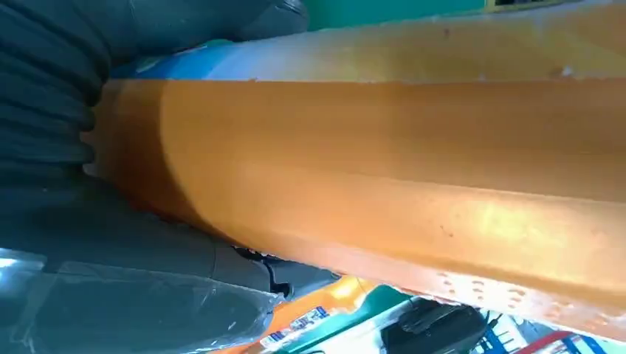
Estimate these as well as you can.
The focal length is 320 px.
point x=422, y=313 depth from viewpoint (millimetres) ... 716
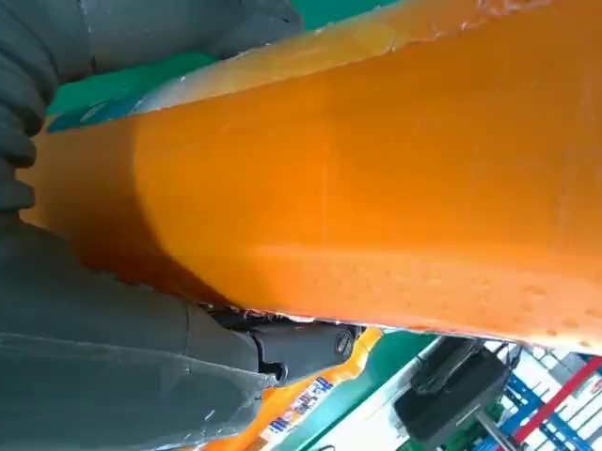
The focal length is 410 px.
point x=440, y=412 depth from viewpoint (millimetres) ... 853
